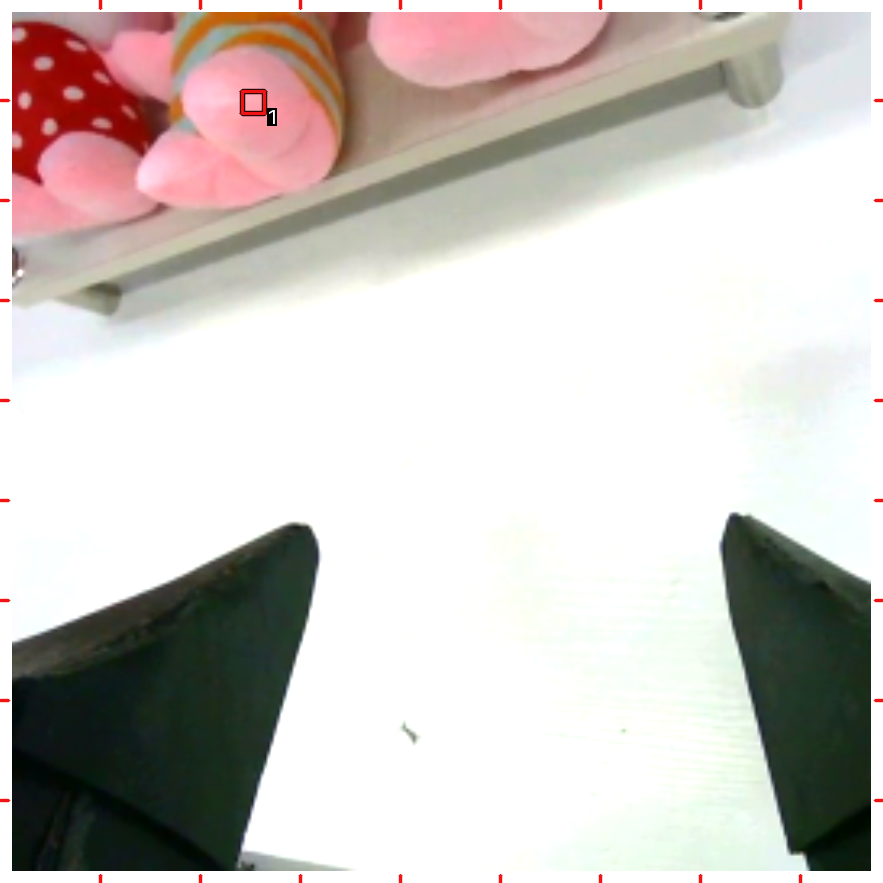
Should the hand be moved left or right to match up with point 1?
left
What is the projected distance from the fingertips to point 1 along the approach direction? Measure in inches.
approximately 7.3 in
